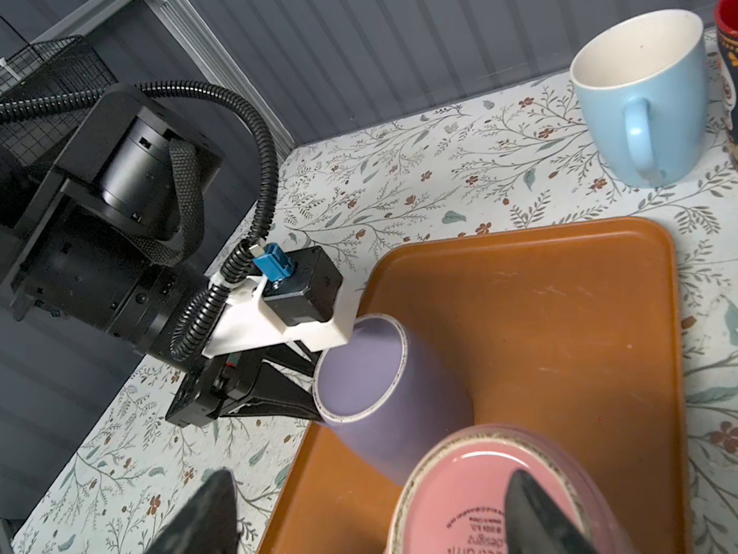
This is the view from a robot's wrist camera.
Of right or left, which half of the picture contains the part of the orange tray at x=544, y=310?
Answer:
right
If you ran np.flipud on the photo, which side would the blue mug at x=625, y=51 appear on, right or left?
Answer:
right
After turning the printed photo 180 degrees, which side of the purple mug at x=390, y=395 is the blue mug at x=625, y=51 on, left or right?
Answer:
left
Panning which way, left or right, would bring the orange tray at x=544, y=310 through the centre of the view before it exits?
Answer:
right
If the camera's near clipping plane were pushed steadily outward, which of the pink ghost-printed mug at x=446, y=553 or the blue mug at x=625, y=51 would get clipped first?
Answer:
the pink ghost-printed mug
If this picture were rotated 90 degrees counterclockwise, which of the blue mug at x=625, y=51 or the purple mug at x=390, y=395 would be further left?
Answer:
the blue mug
